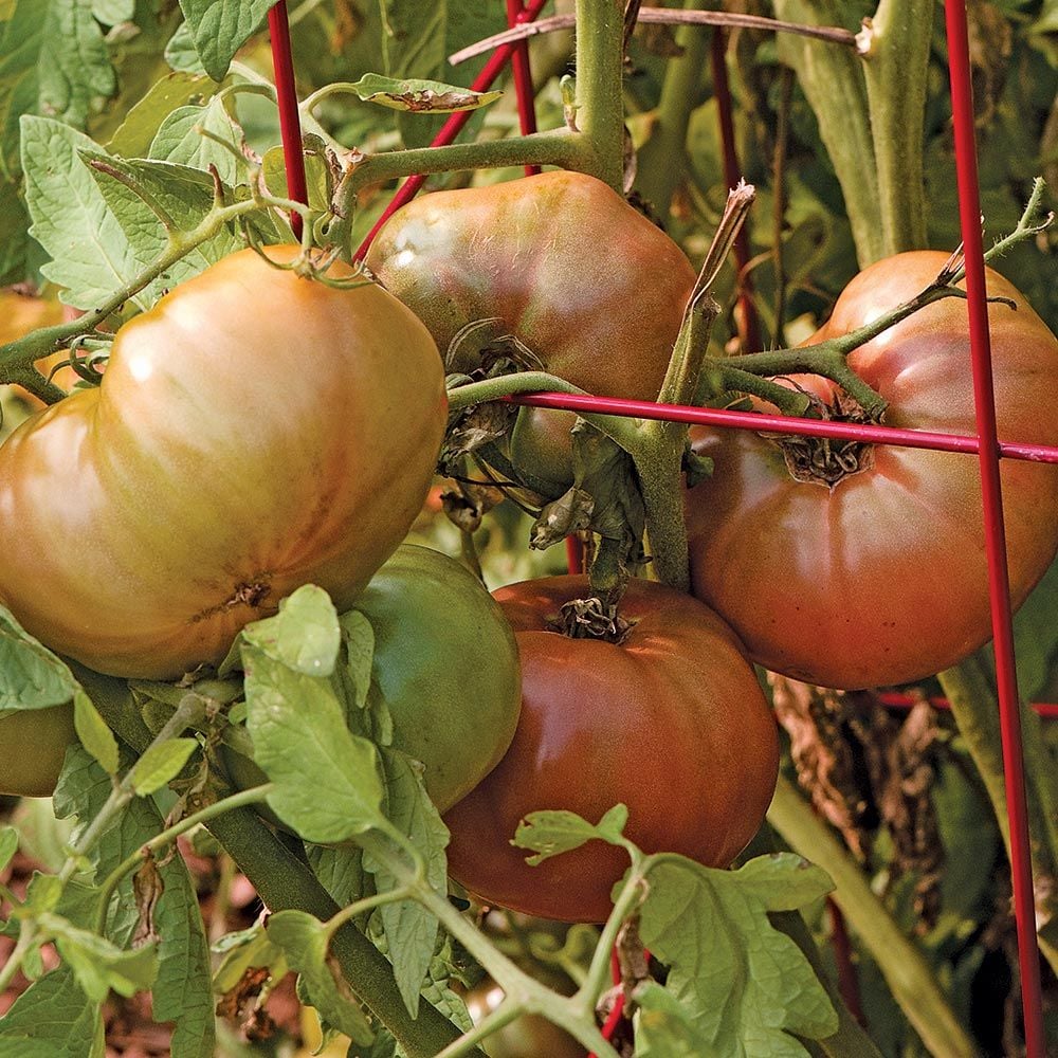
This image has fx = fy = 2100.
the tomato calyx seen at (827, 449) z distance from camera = 64 centimetres
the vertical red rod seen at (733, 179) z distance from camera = 84 centimetres
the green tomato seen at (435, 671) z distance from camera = 55 centimetres
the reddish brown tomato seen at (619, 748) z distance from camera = 59 centimetres
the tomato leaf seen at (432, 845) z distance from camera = 52 centimetres
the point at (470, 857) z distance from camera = 60 centimetres
